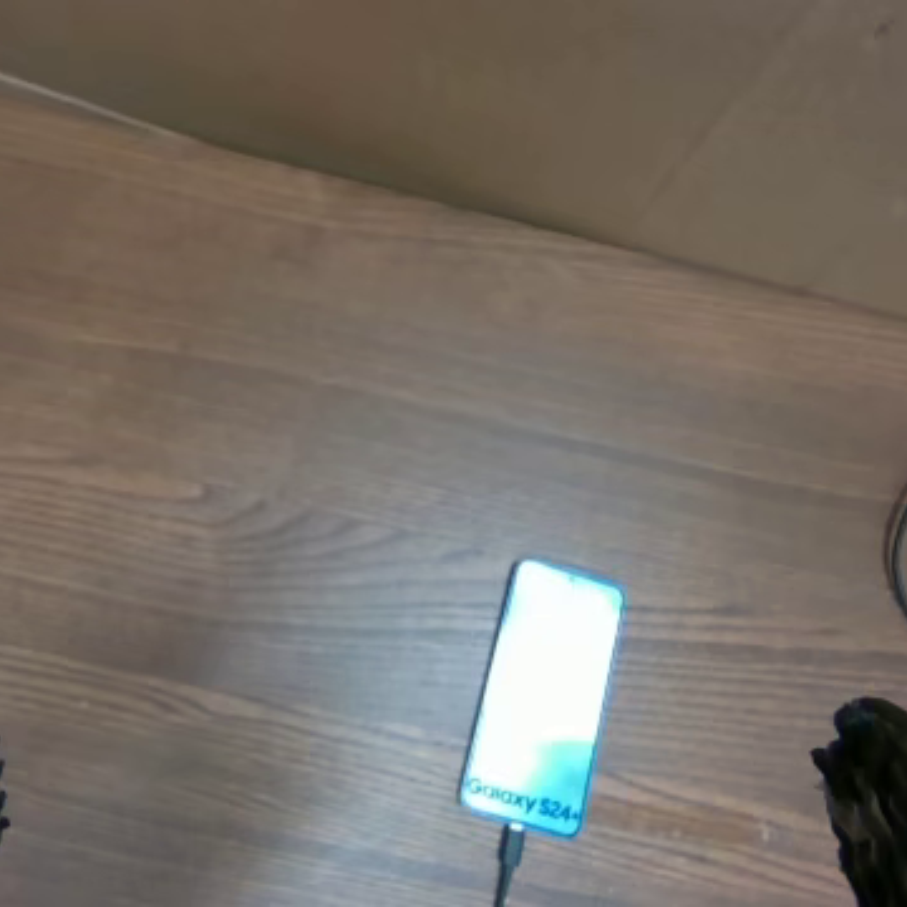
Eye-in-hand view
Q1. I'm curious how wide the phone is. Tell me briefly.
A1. I'd say 3.0 inches.

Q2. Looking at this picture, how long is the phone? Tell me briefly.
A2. My estimate is 6.2 inches.

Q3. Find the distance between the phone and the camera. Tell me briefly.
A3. It's roughly 19.9 inches from the lens.

